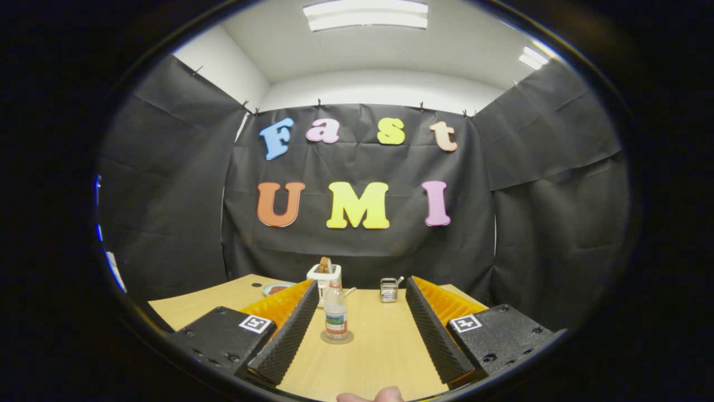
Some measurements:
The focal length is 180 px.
For this image, determine the depth of the round coaster located at (337, 338). Answer in millimeters. Just the number.
375

quick check: the bottle located at (336, 315) or the small metal cup located at (387, 290) closer to cam?
bottle

What's the distance between the surface at (228, 109) and the bottle located at (336, 315)? Answer in millimeters. Just the number.
1773

In three-dimensional space, how far apart are the white toaster located at (324, 276) and the small metal cup located at (387, 290)? Answer in millimeters. Just the number.
274

Which of the two, the surface at (246, 302) or the surface at (212, 180), is further from the camera?
surface at (212, 180)

Of the white toaster located at (324, 276) and the surface at (392, 215), which has the smaller depth?
white toaster located at (324, 276)

